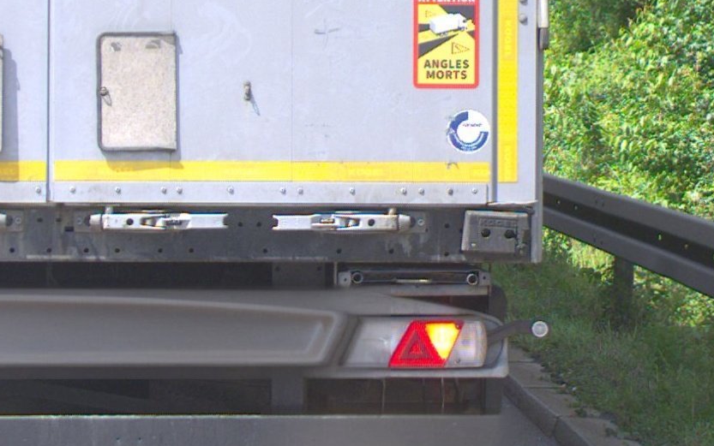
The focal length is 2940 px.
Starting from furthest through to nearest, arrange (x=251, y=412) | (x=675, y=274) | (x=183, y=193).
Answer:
1. (x=675, y=274)
2. (x=251, y=412)
3. (x=183, y=193)

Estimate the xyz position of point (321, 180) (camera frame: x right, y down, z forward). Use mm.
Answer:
(-89, -109, 7479)

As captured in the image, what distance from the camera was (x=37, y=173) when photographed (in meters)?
7.43

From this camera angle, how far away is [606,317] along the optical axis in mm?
15463

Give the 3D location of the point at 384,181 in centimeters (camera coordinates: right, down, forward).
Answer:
(7, -11, 750)

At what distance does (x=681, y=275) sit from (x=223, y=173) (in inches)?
241

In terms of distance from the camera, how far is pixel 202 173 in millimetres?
7464

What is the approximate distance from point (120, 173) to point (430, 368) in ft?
3.18

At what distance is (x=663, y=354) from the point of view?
45.3 ft

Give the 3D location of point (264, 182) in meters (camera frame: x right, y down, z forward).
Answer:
(-0.24, -0.10, 7.47)

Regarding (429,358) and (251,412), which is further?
(251,412)

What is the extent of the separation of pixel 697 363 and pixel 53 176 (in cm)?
624

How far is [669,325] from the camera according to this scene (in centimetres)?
1484

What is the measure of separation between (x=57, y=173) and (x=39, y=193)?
73mm

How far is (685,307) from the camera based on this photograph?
15.1m

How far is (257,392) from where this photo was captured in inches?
327

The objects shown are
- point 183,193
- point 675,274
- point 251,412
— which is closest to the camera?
point 183,193

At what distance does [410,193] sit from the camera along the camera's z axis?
7457 mm

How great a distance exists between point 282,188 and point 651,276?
25.2 ft

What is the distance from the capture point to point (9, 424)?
28.4 ft

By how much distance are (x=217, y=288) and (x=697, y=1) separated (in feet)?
45.4

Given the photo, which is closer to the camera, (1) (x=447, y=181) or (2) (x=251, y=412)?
(1) (x=447, y=181)

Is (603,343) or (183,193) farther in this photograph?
(603,343)
